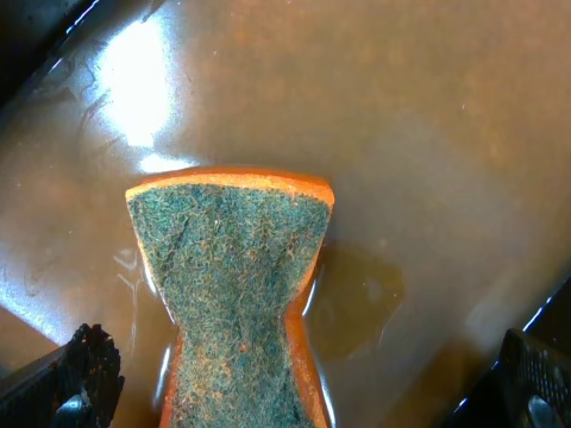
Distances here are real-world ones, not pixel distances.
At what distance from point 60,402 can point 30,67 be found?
92 mm

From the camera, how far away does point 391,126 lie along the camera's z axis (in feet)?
0.417

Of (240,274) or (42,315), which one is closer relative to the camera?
(240,274)

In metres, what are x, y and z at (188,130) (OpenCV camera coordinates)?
(-0.030, -0.026, 0.122)

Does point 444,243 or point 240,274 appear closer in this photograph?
point 240,274

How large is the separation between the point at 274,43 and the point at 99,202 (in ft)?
0.241

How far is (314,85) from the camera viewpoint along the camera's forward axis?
0.124 meters

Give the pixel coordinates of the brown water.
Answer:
(463,142)

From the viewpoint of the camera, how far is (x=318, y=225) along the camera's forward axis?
0.102m

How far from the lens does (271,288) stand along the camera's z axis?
0.334 feet

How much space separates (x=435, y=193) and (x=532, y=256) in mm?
44

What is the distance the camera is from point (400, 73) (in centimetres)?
12.6

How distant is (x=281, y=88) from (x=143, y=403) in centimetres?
11.0

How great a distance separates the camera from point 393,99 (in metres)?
0.127

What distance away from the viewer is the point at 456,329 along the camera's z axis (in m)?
0.133

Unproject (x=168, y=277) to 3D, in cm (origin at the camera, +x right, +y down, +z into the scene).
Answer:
(-3.0, 1.6, 10.1)

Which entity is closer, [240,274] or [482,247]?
[240,274]

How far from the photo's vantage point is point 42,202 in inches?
4.71
